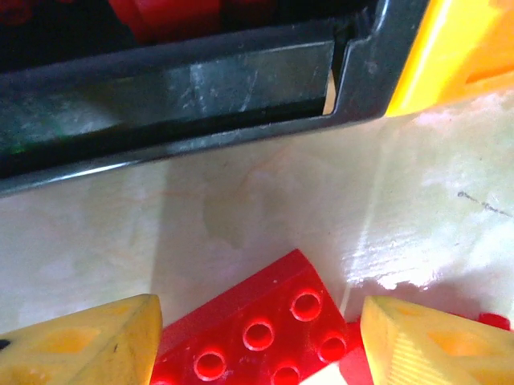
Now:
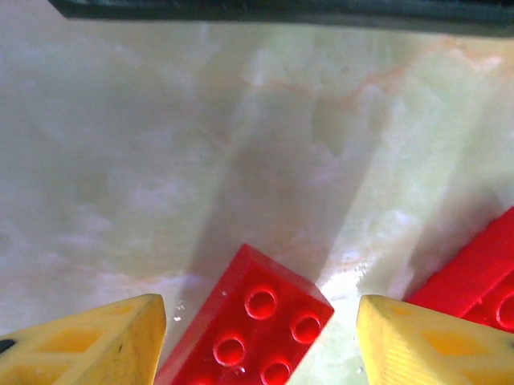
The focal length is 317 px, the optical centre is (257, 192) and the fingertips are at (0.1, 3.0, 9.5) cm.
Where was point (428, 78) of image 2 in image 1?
[315, 150]
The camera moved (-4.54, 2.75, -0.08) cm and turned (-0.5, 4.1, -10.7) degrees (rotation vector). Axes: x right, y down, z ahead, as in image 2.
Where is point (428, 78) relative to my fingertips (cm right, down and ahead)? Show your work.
Match in image 1: (315, 150)
Lens distortion: small
With the camera's turn undone = (315, 150) rotated by (0.5, -4.1, 10.7) degrees = (299, 157)
Parallax in x = 299 - 428 = -129 px
Pixels from centre = 299 - 257 = 42 px
Depth = (focal length * move right - pixels from centre * move ahead) / parallax = (317 * (-4.54) - 42 * (-0.08)) / (-129) = (-1439.18 - (-3.36)) / (-129) = -1435.82 / (-129) = 11.1 cm
Right of the camera = (x - centre x) * depth / focal length = (428 - 257) * 11.1 / 317 = 6.0 cm
Down from the camera = (y - centre y) * depth / focal length = (78 - 192) * 11.1 / 317 = -4.0 cm
Offset = (right, down, depth) - fingertips = (6.0, -4.0, 11.1) - (0.1, 3.0, 9.5) = (5.9, -7.0, 1.6) cm
If I closed now, would that point be between the fingertips? no
